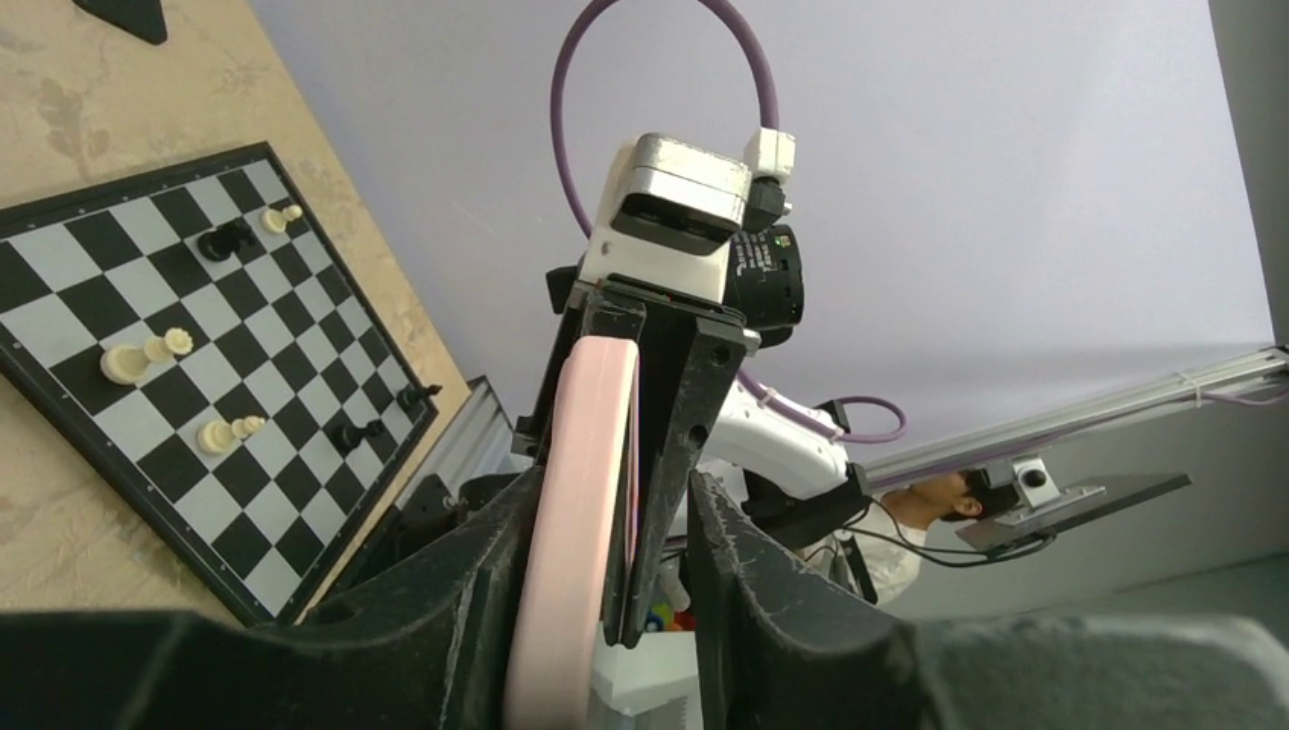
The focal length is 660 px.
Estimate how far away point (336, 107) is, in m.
0.742
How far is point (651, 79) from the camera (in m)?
0.703
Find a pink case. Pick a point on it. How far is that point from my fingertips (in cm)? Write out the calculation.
Where the fingertips would meet: at (619, 478), depth ~ 14.8 cm
Pink case: at (552, 645), depth ~ 9.8 cm
Ahead = object depth - fingertip depth = 9.8 - 14.8 = -5.0 cm
Right of the fingertips ~ -0.7 cm
Down from the fingertips ~ 1.7 cm
Total distance = sqrt(ahead**2 + right**2 + down**2) = sqrt((-5.0)**2 + (-0.7)**2 + 1.7**2) = 5.3 cm
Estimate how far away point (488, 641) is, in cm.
9.2
